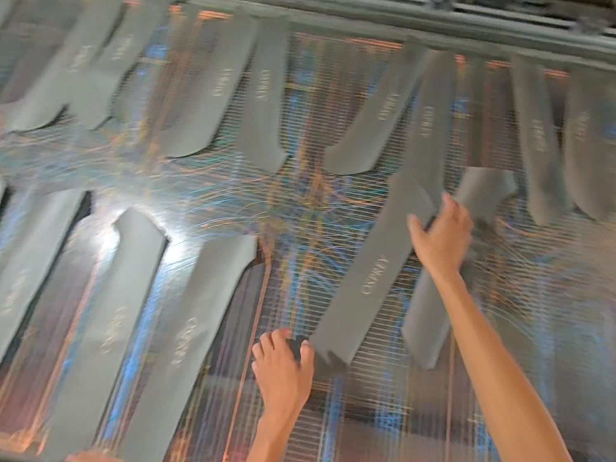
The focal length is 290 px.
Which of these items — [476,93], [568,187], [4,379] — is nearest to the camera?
[4,379]

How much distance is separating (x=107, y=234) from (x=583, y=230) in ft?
3.423

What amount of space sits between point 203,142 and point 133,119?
0.628 feet

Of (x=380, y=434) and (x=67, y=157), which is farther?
(x=67, y=157)

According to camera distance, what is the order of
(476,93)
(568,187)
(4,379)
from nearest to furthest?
(4,379) → (568,187) → (476,93)

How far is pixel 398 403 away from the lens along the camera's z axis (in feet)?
1.790

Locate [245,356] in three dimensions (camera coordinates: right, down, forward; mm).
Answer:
(-119, 241, 557)

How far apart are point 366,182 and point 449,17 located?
0.531m

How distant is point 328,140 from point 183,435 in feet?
2.167

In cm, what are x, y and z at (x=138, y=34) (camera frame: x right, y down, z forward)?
(-45.4, -52.6, 77.8)

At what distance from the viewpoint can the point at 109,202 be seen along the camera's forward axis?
634 millimetres

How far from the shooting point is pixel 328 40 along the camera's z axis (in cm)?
77.4

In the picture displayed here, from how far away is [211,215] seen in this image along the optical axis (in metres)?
0.633

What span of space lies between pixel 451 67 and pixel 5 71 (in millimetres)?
1142

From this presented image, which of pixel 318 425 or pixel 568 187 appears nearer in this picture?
pixel 318 425

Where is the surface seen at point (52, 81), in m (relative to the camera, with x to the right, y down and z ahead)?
(-0.638, -0.374, 0.727)

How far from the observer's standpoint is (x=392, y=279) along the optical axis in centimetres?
60.4

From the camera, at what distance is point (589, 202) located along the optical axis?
2.228ft

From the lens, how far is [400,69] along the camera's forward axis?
0.739 metres

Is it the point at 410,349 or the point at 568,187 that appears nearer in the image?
the point at 410,349

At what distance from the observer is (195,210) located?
25.12 inches

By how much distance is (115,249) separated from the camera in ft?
1.993

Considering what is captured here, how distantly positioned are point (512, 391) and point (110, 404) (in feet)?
2.118
